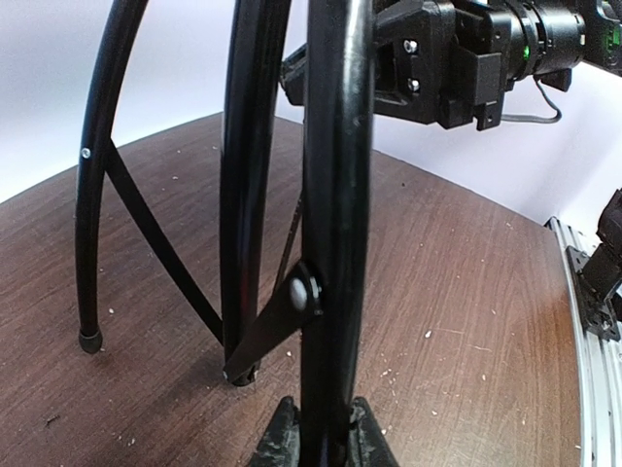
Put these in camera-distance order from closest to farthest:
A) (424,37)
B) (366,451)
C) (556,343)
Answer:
(366,451)
(424,37)
(556,343)

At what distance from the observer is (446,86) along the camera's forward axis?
0.466 feet

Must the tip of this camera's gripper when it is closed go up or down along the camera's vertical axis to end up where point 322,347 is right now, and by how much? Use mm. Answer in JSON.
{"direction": "up", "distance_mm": 33}

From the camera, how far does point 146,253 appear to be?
0.951ft

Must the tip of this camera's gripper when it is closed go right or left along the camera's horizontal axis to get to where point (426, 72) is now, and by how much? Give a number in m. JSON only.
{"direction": "right", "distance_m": 0.050}

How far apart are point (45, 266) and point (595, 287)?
66.6 centimetres

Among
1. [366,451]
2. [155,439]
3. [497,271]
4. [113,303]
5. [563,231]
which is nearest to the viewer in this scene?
[366,451]

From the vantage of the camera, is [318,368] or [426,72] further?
[426,72]

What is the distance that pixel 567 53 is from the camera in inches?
5.61

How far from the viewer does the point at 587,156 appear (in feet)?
1.477

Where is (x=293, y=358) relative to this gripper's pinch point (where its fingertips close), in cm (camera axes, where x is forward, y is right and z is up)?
(14.2, -2.0, -3.3)

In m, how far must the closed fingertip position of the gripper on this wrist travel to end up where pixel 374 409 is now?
0.140

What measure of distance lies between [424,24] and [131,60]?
0.509m

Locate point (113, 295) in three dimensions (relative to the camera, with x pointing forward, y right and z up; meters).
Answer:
(0.242, -0.178, -0.045)

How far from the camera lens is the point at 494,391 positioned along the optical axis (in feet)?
0.760

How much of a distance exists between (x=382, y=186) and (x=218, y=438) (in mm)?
402

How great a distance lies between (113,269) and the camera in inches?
10.40

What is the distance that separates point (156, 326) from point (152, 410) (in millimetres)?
71

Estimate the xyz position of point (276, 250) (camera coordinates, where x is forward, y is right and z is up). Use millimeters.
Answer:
(327, -43, -7)

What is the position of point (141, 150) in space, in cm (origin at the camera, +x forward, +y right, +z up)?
(45.3, -28.2, 14.7)

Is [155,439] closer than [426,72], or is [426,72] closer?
[426,72]

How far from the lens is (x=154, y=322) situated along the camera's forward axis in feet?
0.764

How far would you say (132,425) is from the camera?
16.7 centimetres

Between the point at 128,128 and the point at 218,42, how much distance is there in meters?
0.261

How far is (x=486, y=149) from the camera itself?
0.546 m

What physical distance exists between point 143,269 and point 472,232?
1.350 ft
